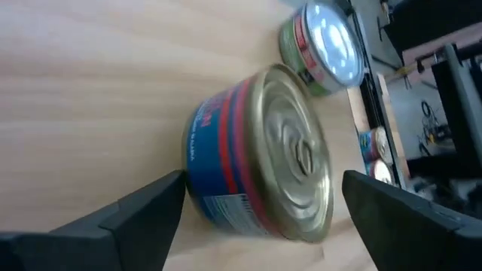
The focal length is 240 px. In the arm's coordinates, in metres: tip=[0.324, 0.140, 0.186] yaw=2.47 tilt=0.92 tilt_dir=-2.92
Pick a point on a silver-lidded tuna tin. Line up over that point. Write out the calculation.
Silver-lidded tuna tin: pixel (320, 50)
Going straight down, the gripper lands at: (211, 188)
Gap right in the image ≈ 0.074 m
Gap up in the image ≈ 0.111 m
Image right, in the arm's axes = (cos(yaw), sin(yaw)) = (cos(2.47), sin(2.47)) = (-0.783, 0.622)
Image up, in the arm's axes = (-sin(yaw), cos(yaw)) = (-0.622, -0.783)
Move = gap right × image right + gap up × image up = 0.074 × (-0.783, 0.622) + 0.111 × (-0.622, -0.783) = (-0.127, -0.041) m
Goal = tip + move = (0.324, 0.140) + (-0.127, -0.041) = (0.197, 0.099) m
Length of the move = √((-0.127)² + (-0.041)²) = 0.133 m
Already lined up (within 0.02 m)? 0.133 ≥ 0.02, so no
